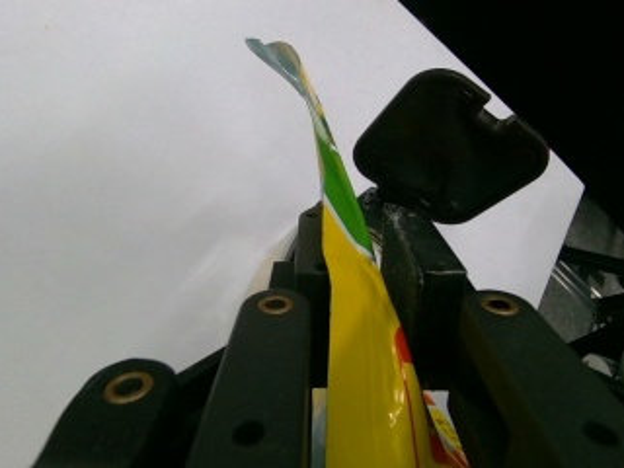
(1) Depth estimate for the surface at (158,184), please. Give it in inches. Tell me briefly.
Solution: Looks like 10.7 in.
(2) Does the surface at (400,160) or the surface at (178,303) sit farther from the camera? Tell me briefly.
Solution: Probably the surface at (178,303).
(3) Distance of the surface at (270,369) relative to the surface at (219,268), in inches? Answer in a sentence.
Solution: My estimate is 8.5 in.
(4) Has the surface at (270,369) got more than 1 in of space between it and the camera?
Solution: Yes.
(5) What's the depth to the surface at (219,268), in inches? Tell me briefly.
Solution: Estimated at 10.7 in.
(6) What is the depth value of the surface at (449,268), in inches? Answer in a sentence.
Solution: Its depth is about 3.2 in.
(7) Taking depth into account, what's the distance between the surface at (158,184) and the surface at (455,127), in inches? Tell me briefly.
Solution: About 7.2 in, straight-line.
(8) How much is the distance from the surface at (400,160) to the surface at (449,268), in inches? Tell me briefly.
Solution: About 5.4 in.
